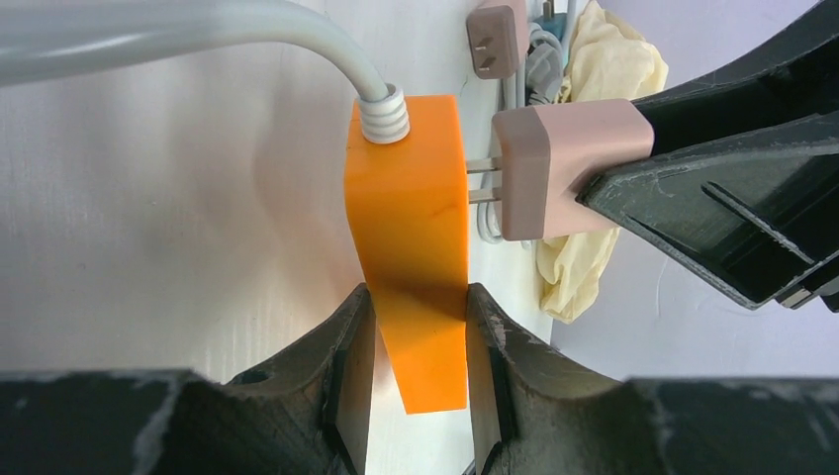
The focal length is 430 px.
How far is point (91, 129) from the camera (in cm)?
10.2
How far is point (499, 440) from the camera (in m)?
0.08
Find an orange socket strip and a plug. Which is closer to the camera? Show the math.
Orange socket strip: at (406, 195), depth ≈ 10.3 cm
Plug: at (497, 20), depth ≈ 26.0 cm
Compare the depths: 10.3 < 26.0
Closer to the camera: orange socket strip
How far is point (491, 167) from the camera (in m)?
0.14
